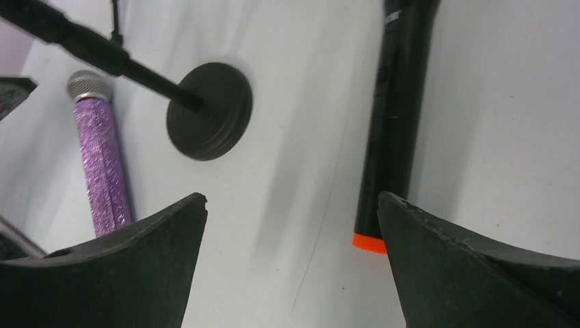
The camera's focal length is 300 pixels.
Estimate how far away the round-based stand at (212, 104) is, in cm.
31.5
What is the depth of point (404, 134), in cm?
20.4
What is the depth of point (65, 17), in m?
0.189
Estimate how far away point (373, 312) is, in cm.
21.6
